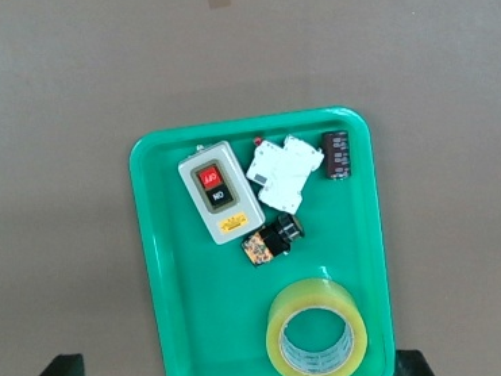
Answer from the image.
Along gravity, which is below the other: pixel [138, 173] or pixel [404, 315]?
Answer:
pixel [404, 315]
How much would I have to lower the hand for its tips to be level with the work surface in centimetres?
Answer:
about 43.4 centimeters
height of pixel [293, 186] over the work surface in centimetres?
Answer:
about 3.4 centimeters
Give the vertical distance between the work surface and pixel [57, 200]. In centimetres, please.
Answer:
about 0.0 centimeters
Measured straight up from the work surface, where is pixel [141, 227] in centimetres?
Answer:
about 2.9 centimeters
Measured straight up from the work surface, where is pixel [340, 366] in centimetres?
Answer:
about 4.7 centimeters
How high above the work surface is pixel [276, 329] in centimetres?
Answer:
about 5.1 centimeters
